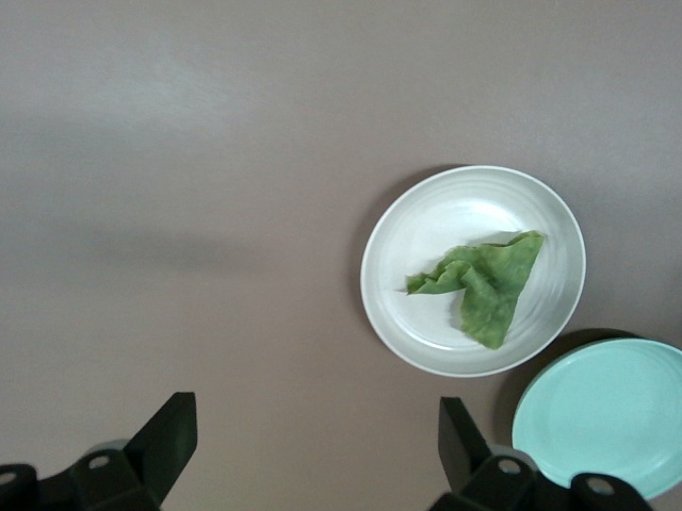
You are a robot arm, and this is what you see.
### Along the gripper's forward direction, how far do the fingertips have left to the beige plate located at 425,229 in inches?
8.5

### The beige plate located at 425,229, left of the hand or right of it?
right

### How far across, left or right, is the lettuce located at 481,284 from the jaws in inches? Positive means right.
5.1

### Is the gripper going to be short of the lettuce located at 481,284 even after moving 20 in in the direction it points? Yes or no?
no

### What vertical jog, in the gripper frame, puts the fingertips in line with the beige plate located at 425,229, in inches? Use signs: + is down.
-2.8

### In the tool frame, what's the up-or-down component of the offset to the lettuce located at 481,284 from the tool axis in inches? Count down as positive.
-0.9

